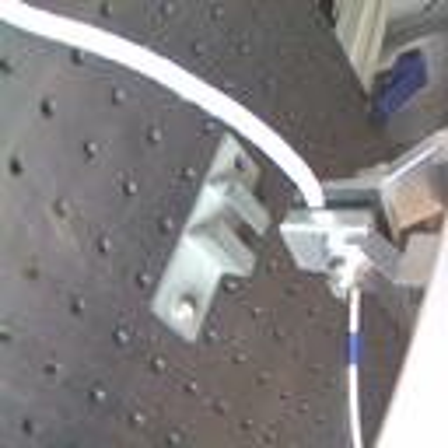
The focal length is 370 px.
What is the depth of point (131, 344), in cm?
18.0
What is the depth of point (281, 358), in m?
0.244
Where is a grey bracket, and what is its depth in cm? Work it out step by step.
Position in the image: (208, 246)
Edge pixels: (187, 228), (254, 258)
Apparent size = √((254 - 187)² + (258 - 228)²) = 73 px
Real size ≈ 3.6 cm
Distance = focal length · real size / apparent size = 370 · 3.6 / 73 = 18.2 cm
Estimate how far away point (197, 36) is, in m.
0.203
